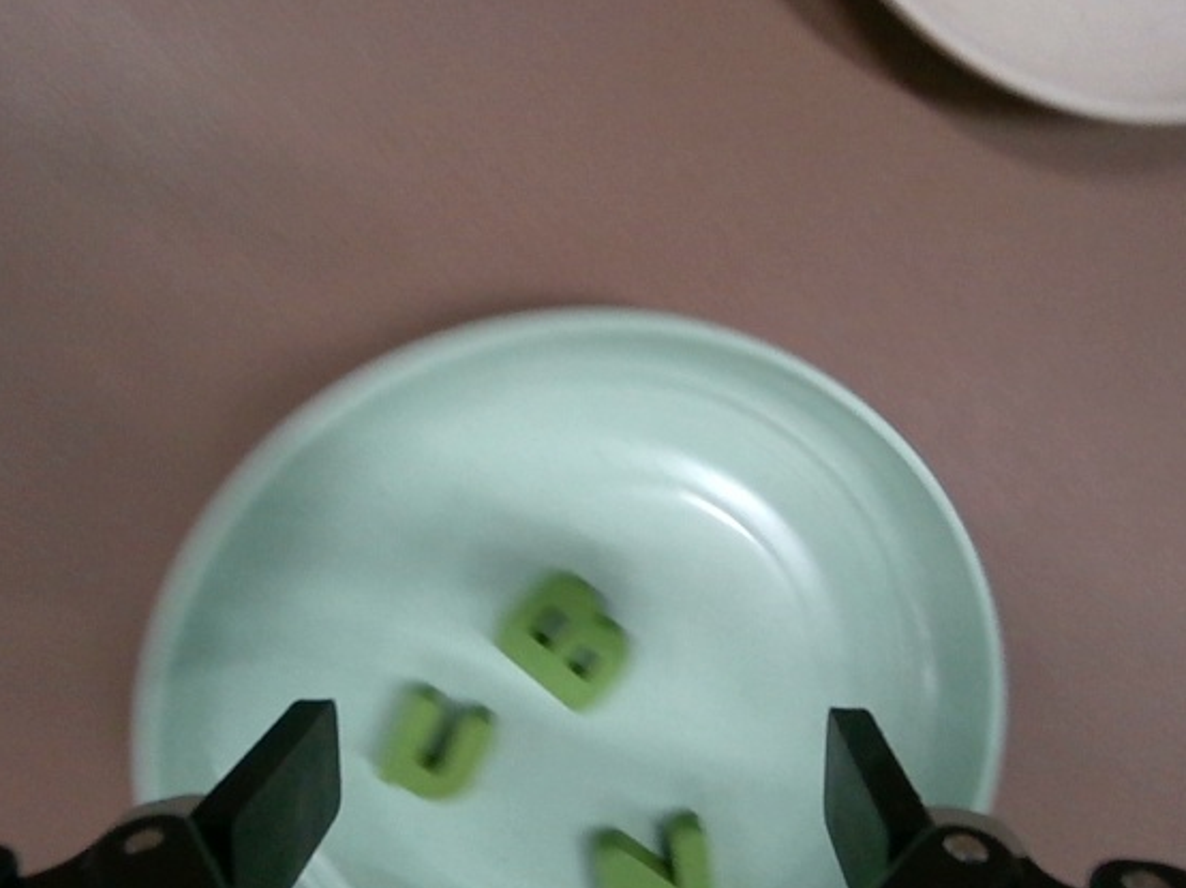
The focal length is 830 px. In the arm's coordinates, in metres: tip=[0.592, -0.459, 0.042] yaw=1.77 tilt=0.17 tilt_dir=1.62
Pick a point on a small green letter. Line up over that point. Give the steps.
Small green letter: pixel (559, 638)
Going straight down, the gripper lands at: (568, 677)
Error right in the image ≈ -0.002 m
Error up in the image ≈ 0.010 m
Image right, in the arm's axes = (cos(yaw), sin(yaw)) = (cos(1.77), sin(1.77)) = (-0.198, 0.980)
Image up, in the arm's axes = (-sin(yaw), cos(yaw)) = (-0.980, -0.198)
Move = error right × image right + error up × image up = -0.002 × (-0.198, 0.980) + 0.010 × (-0.980, -0.198) = (-0.009, -0.004) m
Target = tip + move = (0.592, -0.459) + (-0.009, -0.004) = (0.583, -0.463) m
Length of the move = √((-0.009)² + (-0.004)²) = 0.010 m
Lined up to begin with (within 0.02 m)? 0.010 < 0.02, so yes
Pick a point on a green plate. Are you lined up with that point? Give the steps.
Green plate: pixel (780, 561)
Going straight down, the gripper lands at: (568, 677)
Error right in the image ≈ 0.055 m
Error up in the image ≈ 0.024 m
Image right, in the arm's axes = (cos(yaw), sin(yaw)) = (cos(1.77), sin(1.77)) = (-0.198, 0.980)
Image up, in the arm's axes = (-sin(yaw), cos(yaw)) = (-0.980, -0.198)
Move = error right × image right + error up × image up = 0.055 × (-0.198, 0.980) + 0.024 × (-0.980, -0.198) = (-0.034, 0.049) m
Target = tip + move = (0.592, -0.459) + (-0.034, 0.049) = (0.558, -0.410) m
Length of the move = √((-0.034)² + 0.049²) = 0.060 m
Lined up (within 0.02 m)? 0.060 ≥ 0.02, so no
